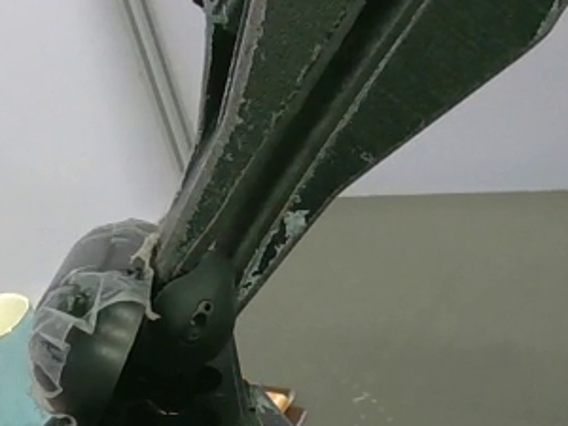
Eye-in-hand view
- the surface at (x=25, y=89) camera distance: 31.9 in
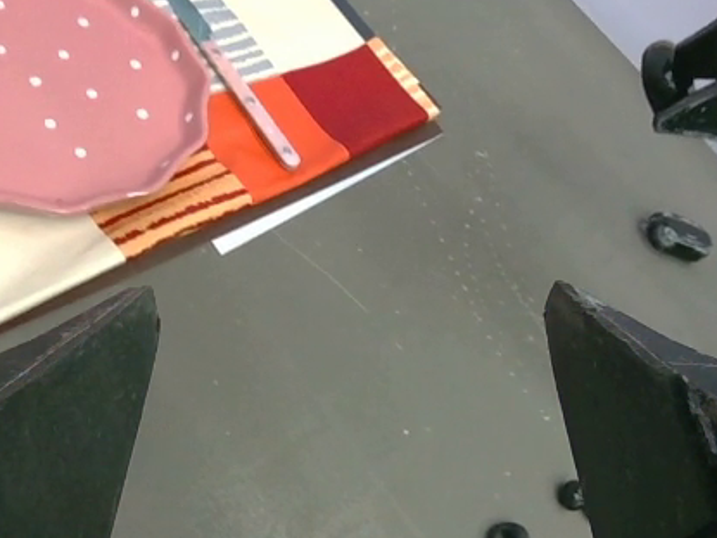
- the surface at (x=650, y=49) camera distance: 15.5 in
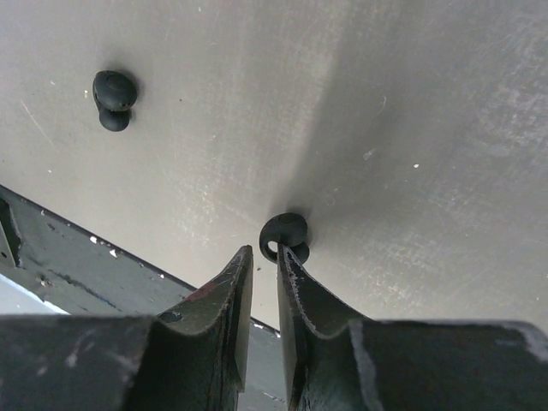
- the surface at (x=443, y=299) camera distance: 5.8 in
